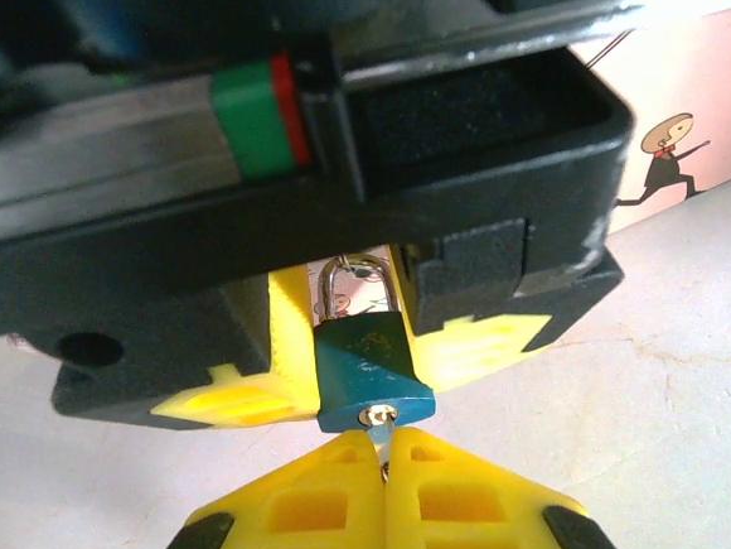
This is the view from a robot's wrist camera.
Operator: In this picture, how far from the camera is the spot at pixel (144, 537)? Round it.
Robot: 8 inches.
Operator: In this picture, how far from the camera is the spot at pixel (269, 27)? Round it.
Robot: 1 inch.
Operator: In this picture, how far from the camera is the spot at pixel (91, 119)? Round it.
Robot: 1 inch.
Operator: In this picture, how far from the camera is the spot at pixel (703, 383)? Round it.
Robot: 5 inches.
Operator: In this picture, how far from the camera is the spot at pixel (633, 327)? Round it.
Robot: 5 inches.
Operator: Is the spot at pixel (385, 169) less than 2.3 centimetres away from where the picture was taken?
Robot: No.
